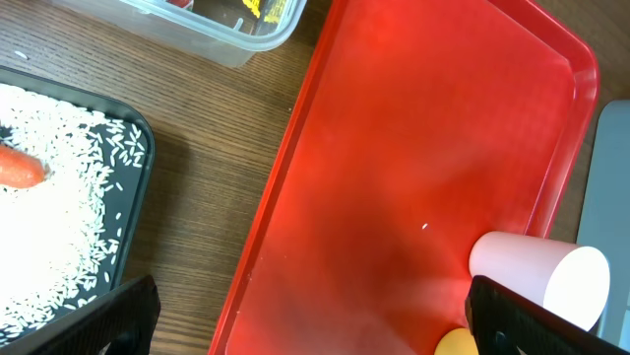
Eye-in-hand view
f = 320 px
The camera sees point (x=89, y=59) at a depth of 0.198 m.
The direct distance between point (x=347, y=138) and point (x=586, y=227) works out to 0.320 m.
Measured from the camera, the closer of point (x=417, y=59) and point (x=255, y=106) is point (x=255, y=106).
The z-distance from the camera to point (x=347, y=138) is 0.259 m.
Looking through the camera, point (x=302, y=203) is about 0.252 m away.
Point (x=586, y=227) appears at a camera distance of 0.367 m.
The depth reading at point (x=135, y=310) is 0.083 m.
